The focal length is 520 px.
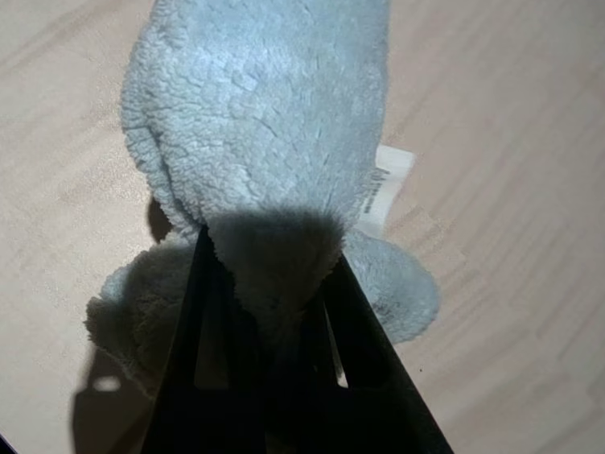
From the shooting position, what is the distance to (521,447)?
244 mm

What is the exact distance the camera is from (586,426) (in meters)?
0.251

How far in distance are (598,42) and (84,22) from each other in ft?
0.792

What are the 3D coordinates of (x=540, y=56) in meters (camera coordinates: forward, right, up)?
(0.266, 0.110, 0.080)

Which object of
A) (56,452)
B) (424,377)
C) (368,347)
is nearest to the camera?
(368,347)

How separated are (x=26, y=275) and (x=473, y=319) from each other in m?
0.199

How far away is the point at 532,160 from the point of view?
260 mm

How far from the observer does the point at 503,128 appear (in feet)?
0.848

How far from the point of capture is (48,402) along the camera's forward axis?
20.4 centimetres

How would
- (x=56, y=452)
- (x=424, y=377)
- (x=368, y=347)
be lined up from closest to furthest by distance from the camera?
(x=368, y=347) < (x=56, y=452) < (x=424, y=377)

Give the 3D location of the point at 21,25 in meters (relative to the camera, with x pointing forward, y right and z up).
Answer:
(0.219, -0.125, 0.090)

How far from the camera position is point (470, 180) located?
0.252 metres

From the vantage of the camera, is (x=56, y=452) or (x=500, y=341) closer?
(x=56, y=452)

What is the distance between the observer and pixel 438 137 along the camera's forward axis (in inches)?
9.91

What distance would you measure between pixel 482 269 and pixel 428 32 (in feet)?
0.369

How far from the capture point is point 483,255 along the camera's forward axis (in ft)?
0.820

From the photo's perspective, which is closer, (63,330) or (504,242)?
(63,330)

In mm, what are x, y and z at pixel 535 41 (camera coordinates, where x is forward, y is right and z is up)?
(267, 108, 87)

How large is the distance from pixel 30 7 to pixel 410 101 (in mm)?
177

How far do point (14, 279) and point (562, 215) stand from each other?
9.83 inches

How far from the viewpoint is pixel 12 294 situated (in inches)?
8.09

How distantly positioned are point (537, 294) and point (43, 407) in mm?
226

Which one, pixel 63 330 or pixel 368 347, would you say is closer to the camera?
pixel 368 347
